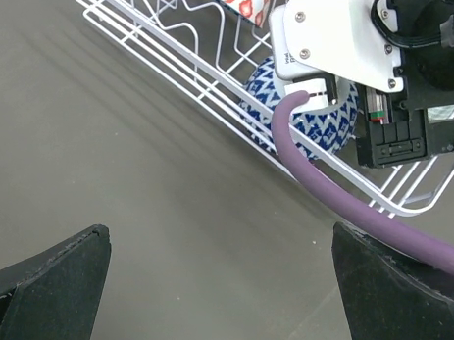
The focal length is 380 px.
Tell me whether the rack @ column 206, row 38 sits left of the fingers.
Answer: yep
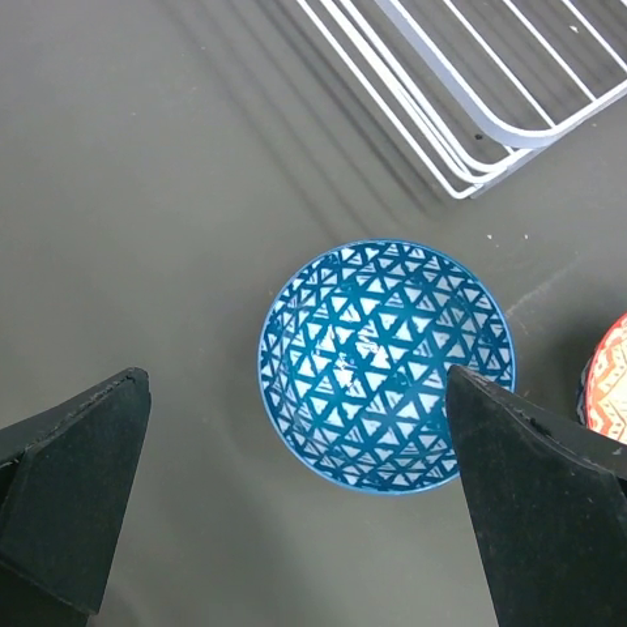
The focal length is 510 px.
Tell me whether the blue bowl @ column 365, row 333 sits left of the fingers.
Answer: nope
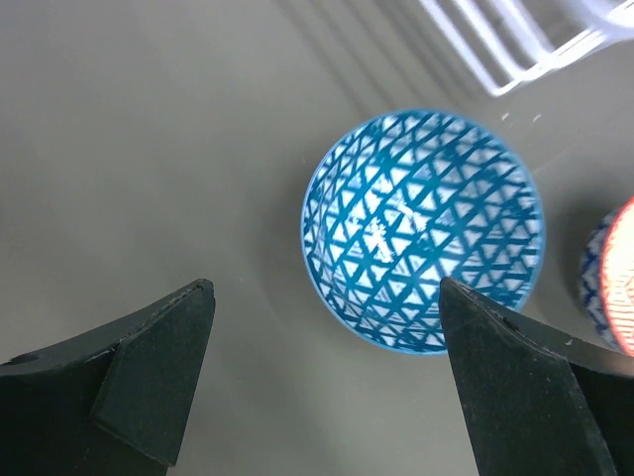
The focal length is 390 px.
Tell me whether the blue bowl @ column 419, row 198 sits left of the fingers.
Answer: nope
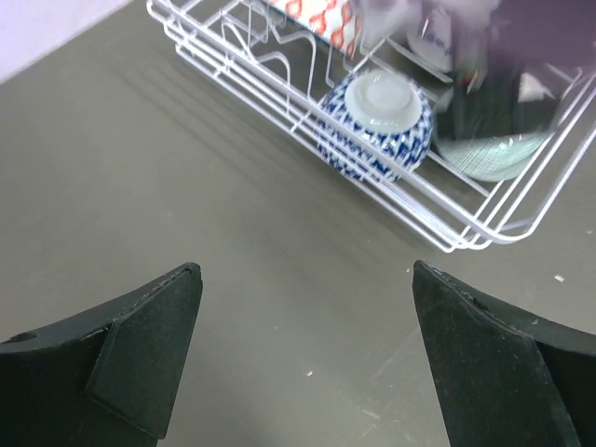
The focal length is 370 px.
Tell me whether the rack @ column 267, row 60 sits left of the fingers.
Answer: yep
